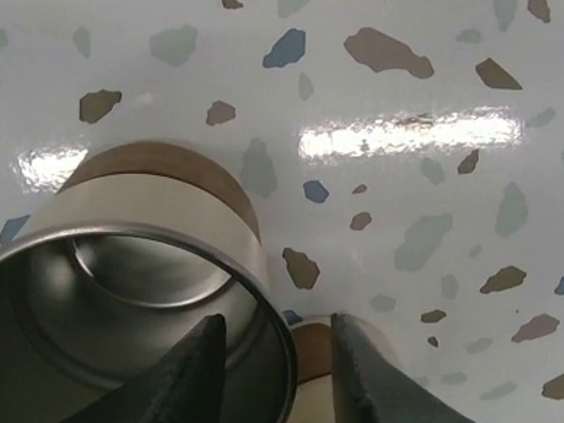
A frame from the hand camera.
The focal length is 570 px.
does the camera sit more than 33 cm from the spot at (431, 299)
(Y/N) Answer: N
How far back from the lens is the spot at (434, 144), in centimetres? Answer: 19.7 cm
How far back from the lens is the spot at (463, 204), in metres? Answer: 0.207 m
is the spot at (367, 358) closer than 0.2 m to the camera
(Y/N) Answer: Y
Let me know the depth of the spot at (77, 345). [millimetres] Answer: 172 mm
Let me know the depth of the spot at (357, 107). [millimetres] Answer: 190 mm
